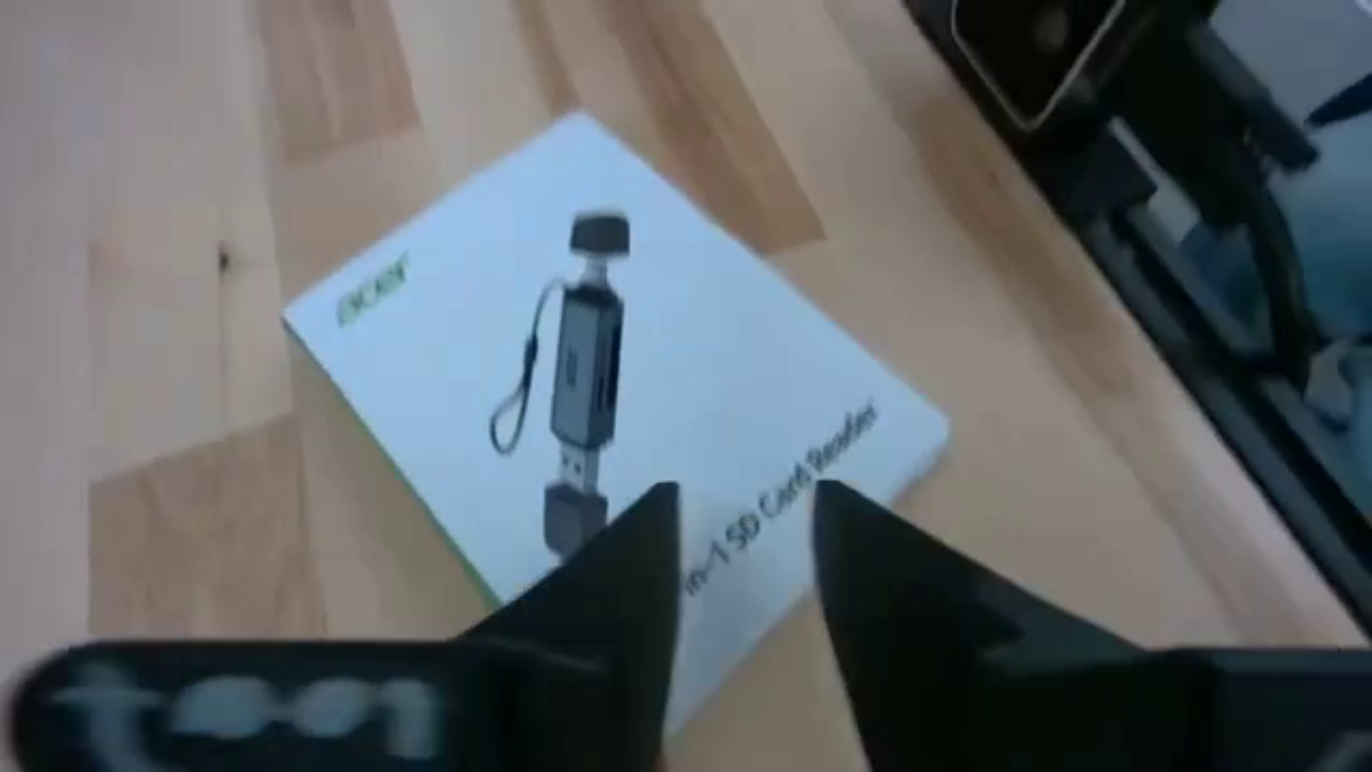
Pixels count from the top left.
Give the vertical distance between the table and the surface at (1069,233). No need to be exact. 0 inches
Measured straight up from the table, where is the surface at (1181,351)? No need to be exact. 0 inches
